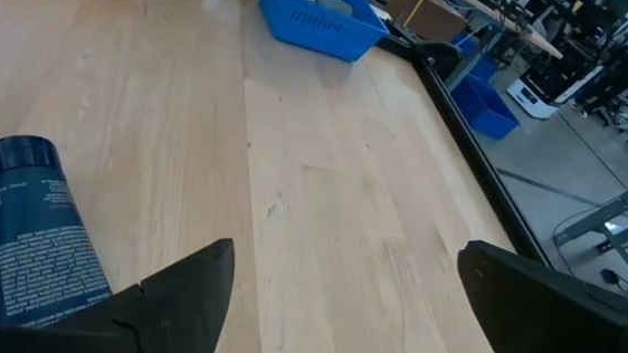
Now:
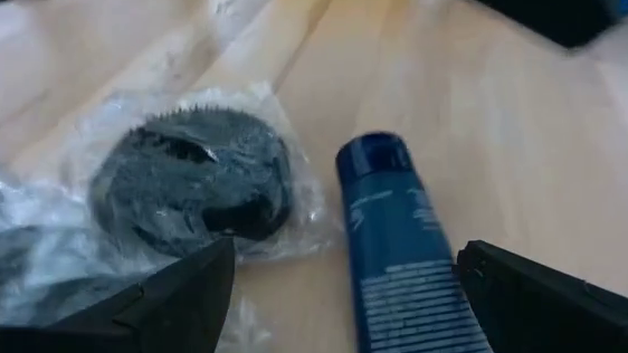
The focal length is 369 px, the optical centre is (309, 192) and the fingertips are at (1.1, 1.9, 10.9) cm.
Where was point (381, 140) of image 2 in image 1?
[30, 141]
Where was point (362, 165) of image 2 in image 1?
[8, 161]
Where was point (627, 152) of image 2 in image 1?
[239, 146]
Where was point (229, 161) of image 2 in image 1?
out of view
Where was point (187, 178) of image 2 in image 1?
out of view
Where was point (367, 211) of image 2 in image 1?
[5, 197]
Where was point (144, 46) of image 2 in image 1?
out of view
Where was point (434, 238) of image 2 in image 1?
[63, 214]
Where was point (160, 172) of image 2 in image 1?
out of view
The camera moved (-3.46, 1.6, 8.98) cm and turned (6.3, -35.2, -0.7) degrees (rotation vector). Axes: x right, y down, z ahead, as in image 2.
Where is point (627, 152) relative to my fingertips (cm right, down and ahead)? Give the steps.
Match in image 1: (239, 146)
Lens distortion: small
With the camera's turn undone = (239, 146) rotated by (-6.3, 35.2, 0.7) degrees = (477, 187)
Parallax in x = 477 - 627 = -150 px
Pixels from centre = 477 - 309 = 168 px
Depth = (focal length * move right - pixels from centre * move ahead) / parallax = (369 * (-3.46) - 168 * 8.98) / (-150) = (-1276.74 - 1508.64) / (-150) = -2785.38 / (-150) = 18.6 cm
Right of the camera ~ 16.3 cm
Down from the camera ~ -2.1 cm
From the fingertips = (right, down, depth) - fingertips = (16.3, -2.1, 18.6) - (1.1, 1.9, 10.9) = (15.2, -4.0, 7.7) cm
Between the fingers? no
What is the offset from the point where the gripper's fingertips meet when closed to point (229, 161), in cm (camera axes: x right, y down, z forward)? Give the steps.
Match in image 1: out of view, so can't triangulate
Depth by eye ~ 14.4 cm
Right of the camera = (x - centre x) * depth / focal length = (229 - 309) * 14.4 / 369 = -3.1 cm
Down from the camera = (y - centre y) * depth / focal length = (161 - 192) * 14.4 / 369 = -1.2 cm
From the fingertips = (right, down, depth) - fingertips = (-3.1, -1.2, 14.4) - (1.1, 1.9, 10.9) = (-4.2, -3.1, 3.5) cm
Between the fingers? no
